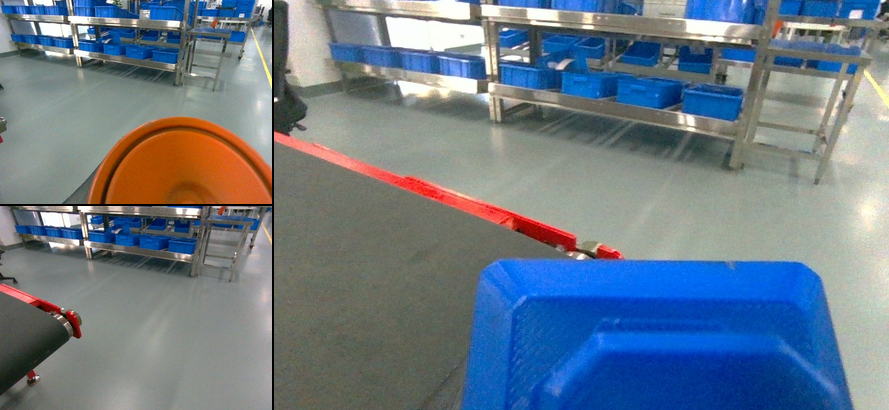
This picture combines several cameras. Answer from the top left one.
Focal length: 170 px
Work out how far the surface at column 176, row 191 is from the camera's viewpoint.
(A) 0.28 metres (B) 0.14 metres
B
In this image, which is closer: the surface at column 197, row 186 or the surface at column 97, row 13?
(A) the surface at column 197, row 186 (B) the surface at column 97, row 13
A
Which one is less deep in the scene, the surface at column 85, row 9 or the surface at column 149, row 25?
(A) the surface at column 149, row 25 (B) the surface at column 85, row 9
A
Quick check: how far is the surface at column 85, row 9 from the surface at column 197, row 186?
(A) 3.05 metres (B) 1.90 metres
A
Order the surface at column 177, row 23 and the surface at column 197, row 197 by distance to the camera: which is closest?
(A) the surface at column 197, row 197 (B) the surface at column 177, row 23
A
